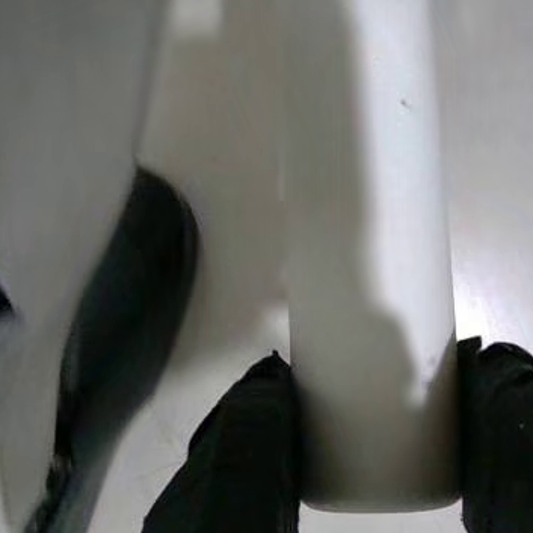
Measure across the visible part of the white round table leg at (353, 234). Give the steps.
True size ≈ 2.4 cm
Endpoints: (286, 238), (448, 229)
Apparent size = sqrt((448 - 286)^2 + (238 - 229)^2) = 162 px
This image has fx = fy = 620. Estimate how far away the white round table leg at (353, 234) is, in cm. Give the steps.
Distance = focal length * true size / apparent size = 620 * 2.4 / 162 = 9.2 cm
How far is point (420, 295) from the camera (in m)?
0.087
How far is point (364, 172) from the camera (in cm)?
8.8
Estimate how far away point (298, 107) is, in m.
0.092
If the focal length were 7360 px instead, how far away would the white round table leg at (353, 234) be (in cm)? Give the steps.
Distance = focal length * true size / apparent size = 7360 * 2.4 / 162 = 109.0 cm
